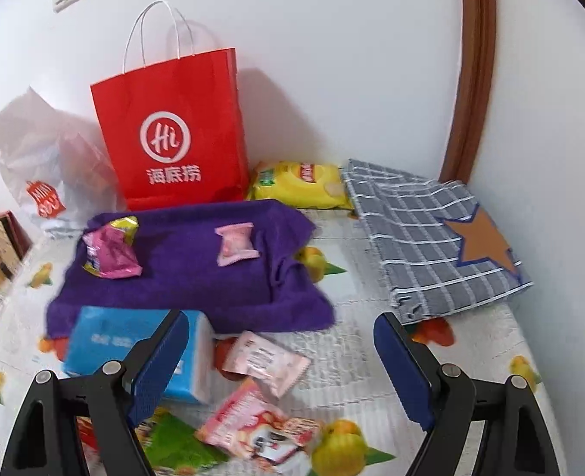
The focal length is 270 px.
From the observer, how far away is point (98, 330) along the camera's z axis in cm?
20.5

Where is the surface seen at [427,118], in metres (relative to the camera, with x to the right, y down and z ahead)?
(0.292, -0.256, 0.476)

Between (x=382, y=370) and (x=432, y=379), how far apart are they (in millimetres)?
210

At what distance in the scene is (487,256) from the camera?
338 millimetres

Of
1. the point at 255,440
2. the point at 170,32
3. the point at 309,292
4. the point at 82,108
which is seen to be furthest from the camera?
the point at 82,108

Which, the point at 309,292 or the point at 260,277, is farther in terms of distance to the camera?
the point at 260,277

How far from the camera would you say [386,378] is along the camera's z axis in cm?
23.7

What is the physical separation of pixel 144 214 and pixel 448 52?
67.0cm

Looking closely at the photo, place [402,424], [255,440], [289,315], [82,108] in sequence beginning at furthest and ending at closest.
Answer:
[82,108], [289,315], [402,424], [255,440]

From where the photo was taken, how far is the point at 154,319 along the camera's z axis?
8.80 inches

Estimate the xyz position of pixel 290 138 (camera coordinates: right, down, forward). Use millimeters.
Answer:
(-3, -195, 495)

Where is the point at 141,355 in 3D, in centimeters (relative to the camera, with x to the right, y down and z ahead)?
(-4.9, 3.8, 7.0)

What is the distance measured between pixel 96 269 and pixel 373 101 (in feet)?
1.854

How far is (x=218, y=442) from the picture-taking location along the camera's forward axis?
0.549 ft

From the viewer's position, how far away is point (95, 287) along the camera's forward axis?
30.6cm

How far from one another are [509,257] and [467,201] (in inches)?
5.92

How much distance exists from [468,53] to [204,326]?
0.652m

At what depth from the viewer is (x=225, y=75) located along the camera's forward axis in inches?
11.56

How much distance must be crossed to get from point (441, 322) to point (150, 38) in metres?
0.635

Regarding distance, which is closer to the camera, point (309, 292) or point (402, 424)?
point (402, 424)

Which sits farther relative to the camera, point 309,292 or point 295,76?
point 295,76

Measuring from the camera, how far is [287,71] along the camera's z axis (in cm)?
40.8

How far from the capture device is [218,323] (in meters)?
0.271
